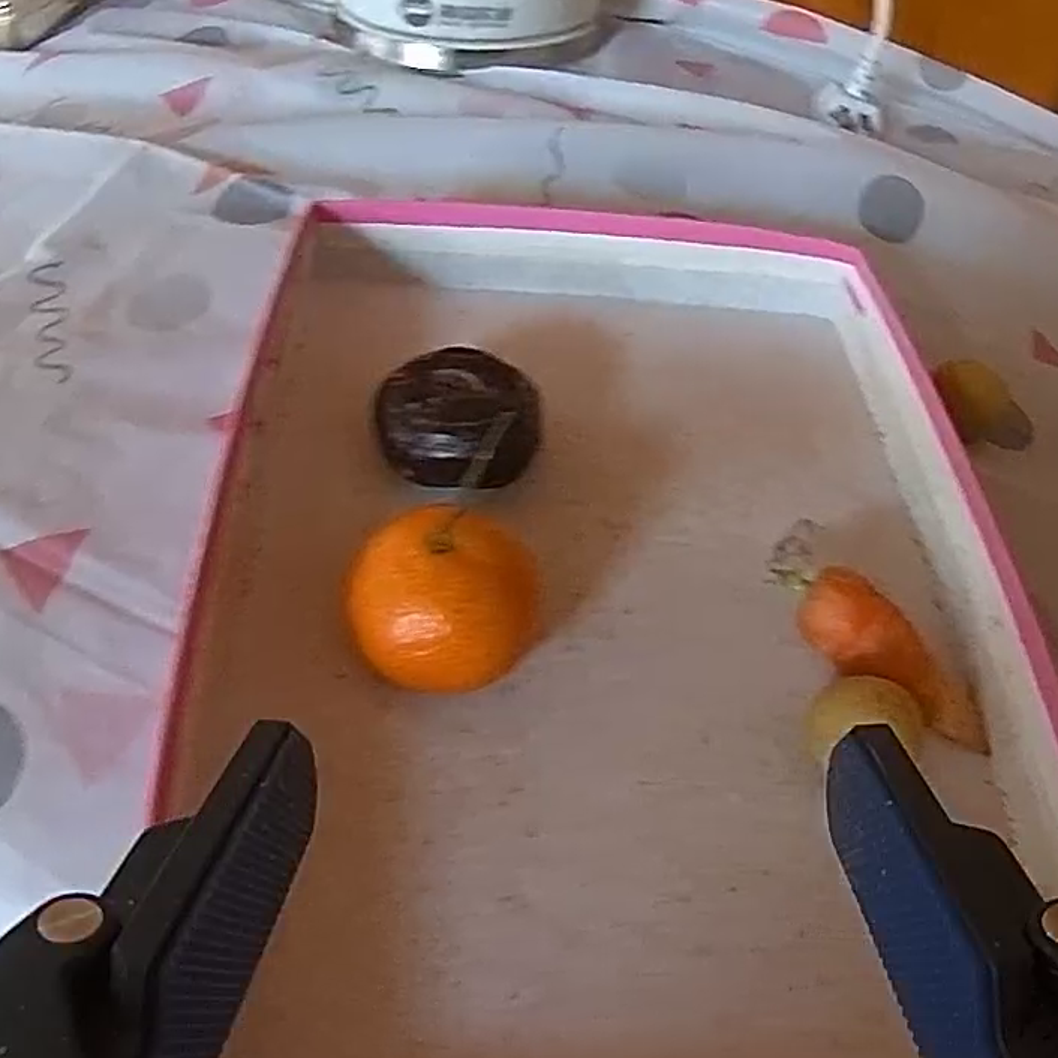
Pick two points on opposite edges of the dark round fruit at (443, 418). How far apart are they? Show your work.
Real size ~ 4.3 cm
Edges: (372, 418), (540, 418)
Size in pixels = 540 - 372 = 168 px
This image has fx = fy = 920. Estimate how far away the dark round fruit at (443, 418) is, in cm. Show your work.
Distance = focal length * real size / size in pixels = 920 * 4.3 / 168 = 23.5 cm
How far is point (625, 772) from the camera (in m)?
0.19
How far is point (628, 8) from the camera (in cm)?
50.2
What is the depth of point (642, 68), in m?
0.46
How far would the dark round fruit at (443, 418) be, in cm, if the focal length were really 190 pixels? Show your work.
Distance = focal length * real size / size in pixels = 190 * 4.3 / 168 = 4.9 cm
